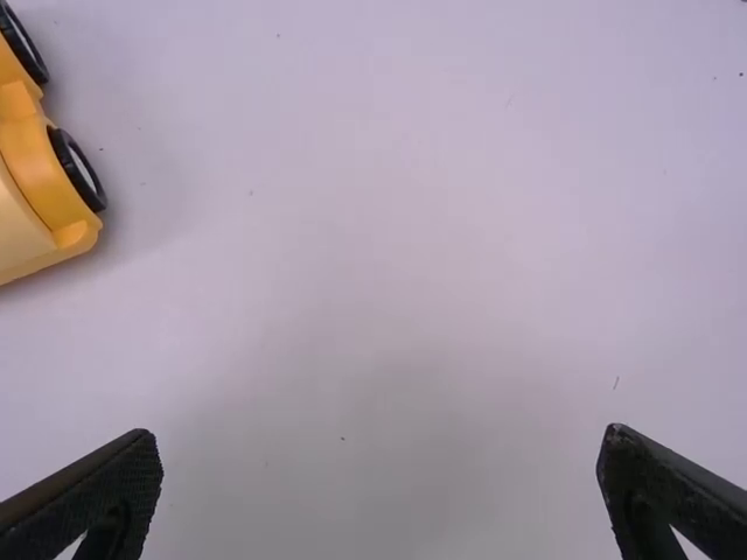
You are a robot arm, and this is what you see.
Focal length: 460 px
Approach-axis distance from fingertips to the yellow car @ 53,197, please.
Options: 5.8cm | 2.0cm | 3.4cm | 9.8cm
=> 5.8cm
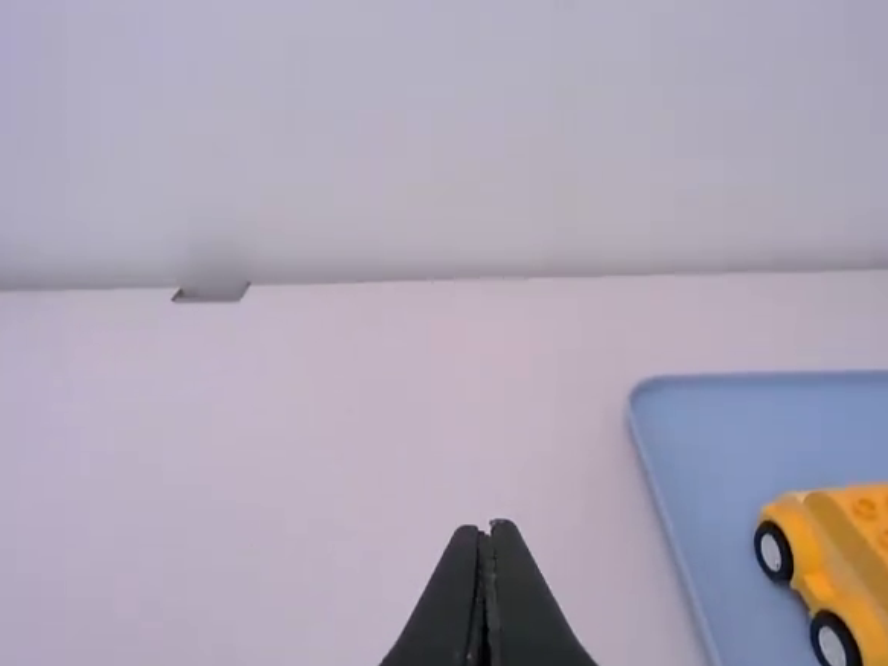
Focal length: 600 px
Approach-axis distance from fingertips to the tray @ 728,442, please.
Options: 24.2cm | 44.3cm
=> 24.2cm
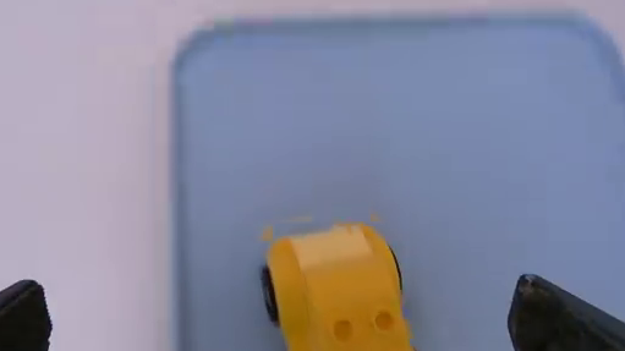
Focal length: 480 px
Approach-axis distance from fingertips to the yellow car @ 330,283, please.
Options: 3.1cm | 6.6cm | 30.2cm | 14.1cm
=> 6.6cm
